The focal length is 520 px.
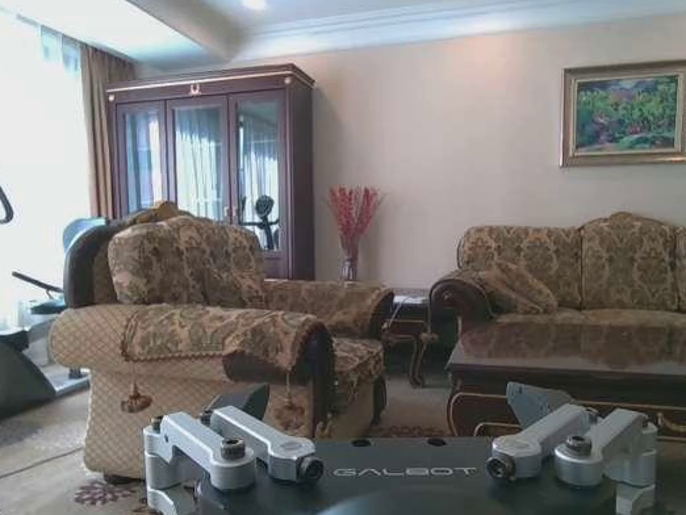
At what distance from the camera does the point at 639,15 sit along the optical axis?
10.527ft

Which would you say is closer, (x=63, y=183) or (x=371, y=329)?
(x=371, y=329)

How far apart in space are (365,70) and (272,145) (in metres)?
0.880

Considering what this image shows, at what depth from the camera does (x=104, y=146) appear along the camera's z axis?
395.1 centimetres

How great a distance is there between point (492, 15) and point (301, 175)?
1674mm

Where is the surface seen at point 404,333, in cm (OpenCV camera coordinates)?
(34.2, 42.4, 286.7)

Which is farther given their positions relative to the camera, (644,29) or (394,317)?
(644,29)

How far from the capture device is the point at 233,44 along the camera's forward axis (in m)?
4.047

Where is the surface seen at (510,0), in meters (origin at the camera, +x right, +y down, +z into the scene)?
(1.103, -1.689, 3.408)

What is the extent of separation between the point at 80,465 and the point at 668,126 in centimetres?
364.4

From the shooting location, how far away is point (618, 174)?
10.765 ft

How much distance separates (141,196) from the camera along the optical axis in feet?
12.877

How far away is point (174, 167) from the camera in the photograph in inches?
149.90

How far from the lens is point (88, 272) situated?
178.1cm

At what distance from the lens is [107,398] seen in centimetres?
181.4

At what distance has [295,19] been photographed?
3.813 m

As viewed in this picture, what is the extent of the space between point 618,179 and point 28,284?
151.49 inches

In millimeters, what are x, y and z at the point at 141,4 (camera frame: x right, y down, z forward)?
(-1195, -1501, 3151)

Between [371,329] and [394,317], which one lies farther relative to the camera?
[394,317]

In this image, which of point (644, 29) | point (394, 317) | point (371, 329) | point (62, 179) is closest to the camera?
point (371, 329)

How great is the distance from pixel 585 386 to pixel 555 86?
8.246 ft

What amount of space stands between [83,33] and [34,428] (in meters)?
2.652

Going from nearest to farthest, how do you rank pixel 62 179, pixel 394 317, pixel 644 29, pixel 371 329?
pixel 371 329, pixel 394 317, pixel 644 29, pixel 62 179
